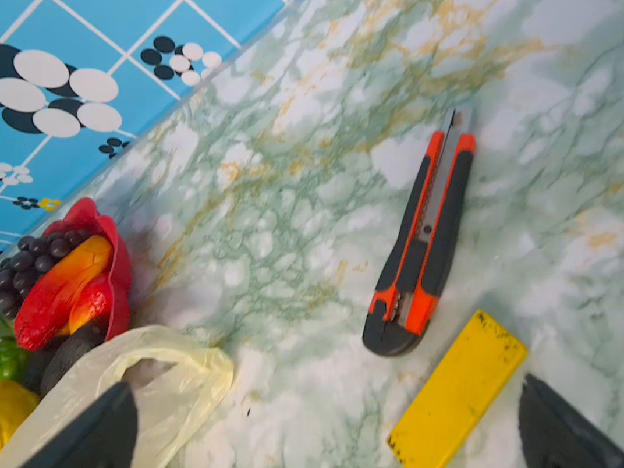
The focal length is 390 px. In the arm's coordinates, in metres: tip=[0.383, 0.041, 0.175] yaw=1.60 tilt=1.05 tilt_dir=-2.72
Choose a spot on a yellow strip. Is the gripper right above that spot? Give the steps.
Yellow strip: at (486, 354)
Going straight down, the gripper lands at: (479, 389)
Gap right in the image ≈ 0.007 m
Gap up in the image ≈ 0.016 m
Image right, in the arm's axes = (cos(yaw), sin(yaw)) = (cos(1.60), sin(1.60)) = (-0.029, 1.000)
Image up, in the arm's axes = (-sin(yaw), cos(yaw)) = (-1.000, -0.029)
Move = gap right × image right + gap up × image up = 0.007 × (-0.029, 1.000) + 0.016 × (-1.000, -0.029) = (-0.016, 0.007) m
Target = tip + move = (0.383, 0.041) + (-0.016, 0.007) = (0.367, 0.048) m
Distance to move = √((-0.016)² + 0.007²) = 0.017 m
Lined up (within 0.02 m)? 0.017 < 0.02, so yes
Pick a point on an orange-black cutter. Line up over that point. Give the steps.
Orange-black cutter: at (417, 269)
Going straight down, the gripper lands at: (479, 389)
Gap right in the image ≈ -0.024 m
Gap up in the image ≈ 0.062 m
Image right, in the arm's axes = (cos(yaw), sin(yaw)) = (cos(1.60), sin(1.60)) = (-0.029, 1.000)
Image up, in the arm's axes = (-sin(yaw), cos(yaw)) = (-1.000, -0.029)
Move = gap right × image right + gap up × image up = -0.024 × (-0.029, 1.000) + 0.062 × (-1.000, -0.029) = (-0.061, -0.026) m
Target = tip + move = (0.383, 0.041) + (-0.061, -0.026) = (0.322, 0.015) m
Distance to move = √((-0.061)² + (-0.026)²) = 0.066 m
Lined up already (within 0.02 m)? 0.066 ≥ 0.02, so no
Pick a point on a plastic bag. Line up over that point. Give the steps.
Plastic bag: at (184, 393)
Going straight down, the gripper lands at: (479, 389)
Gap right in the image ≈ -0.247 m
Gap up in the image ≈ -0.003 m
Image right, in the arm's axes = (cos(yaw), sin(yaw)) = (cos(1.60), sin(1.60)) = (-0.029, 1.000)
Image up, in the arm's axes = (-sin(yaw), cos(yaw)) = (-1.000, -0.029)
Move = gap right × image right + gap up × image up = -0.247 × (-0.029, 1.000) + (-0.003) × (-1.000, -0.029) = (0.010, -0.247) m
Target = tip + move = (0.383, 0.041) + (0.010, -0.247) = (0.393, -0.206) m
Distance to move = √(0.010² + (-0.247)²) = 0.247 m
Lined up already (within 0.02 m)? 0.247 ≥ 0.02, so no
